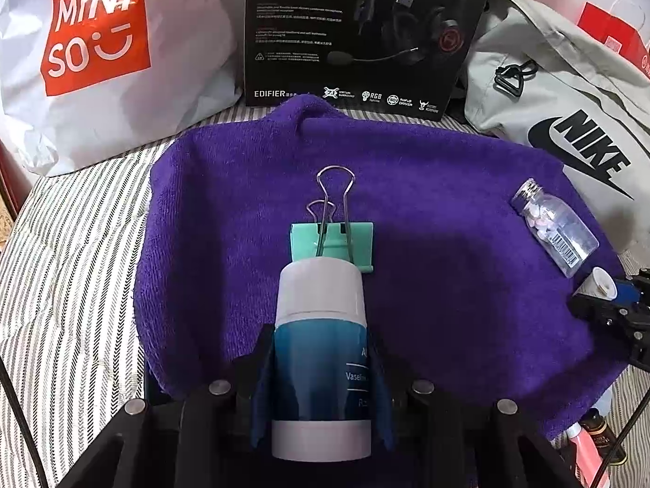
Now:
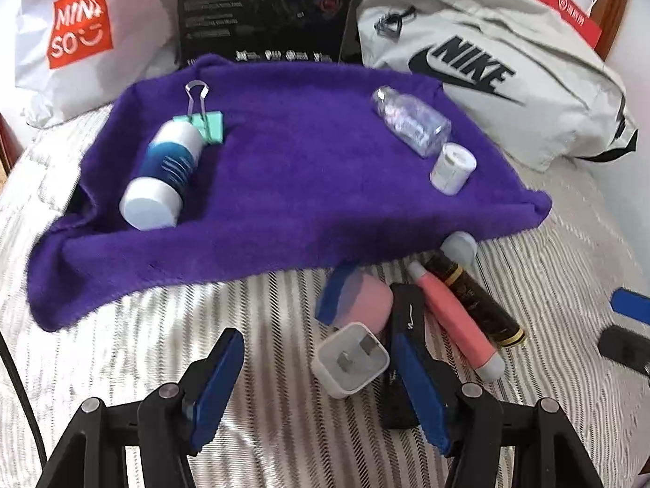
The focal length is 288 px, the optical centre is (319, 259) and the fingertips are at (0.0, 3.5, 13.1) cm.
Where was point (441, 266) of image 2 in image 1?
[592, 422]
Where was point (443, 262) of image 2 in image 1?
[595, 419]
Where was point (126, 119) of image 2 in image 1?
[190, 206]
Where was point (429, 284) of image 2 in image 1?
[580, 440]
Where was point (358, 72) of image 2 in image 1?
[494, 149]
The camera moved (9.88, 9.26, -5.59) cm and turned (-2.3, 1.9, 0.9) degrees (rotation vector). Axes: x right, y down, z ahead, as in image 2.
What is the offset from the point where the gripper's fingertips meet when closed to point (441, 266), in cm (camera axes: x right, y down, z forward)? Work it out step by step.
Same point in image 1: (592, 422)
Lens distortion: too large to triangulate
Depth by eye ≈ 15.9 cm
Right of the camera ≈ 7.1 cm
Down from the camera ≈ 0.4 cm
From the fingertips = (right, down, depth) − fingertips = (7.1, 0.4, 15.9) − (0.0, 3.5, 13.1) = (7.1, -3.1, 2.8) cm
Between the fingers? no
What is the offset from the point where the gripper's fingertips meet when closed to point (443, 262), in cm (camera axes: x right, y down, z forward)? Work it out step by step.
Same point in image 1: (595, 419)
Lens distortion: too large to triangulate
Depth by eye ≈ 15.8 cm
Right of the camera ≈ 7.2 cm
Down from the camera ≈ 0.2 cm
From the fingertips = (right, down, depth) − fingertips = (7.2, 0.2, 15.8) − (0.0, 3.5, 13.1) = (7.2, -3.3, 2.7) cm
Between the fingers? no
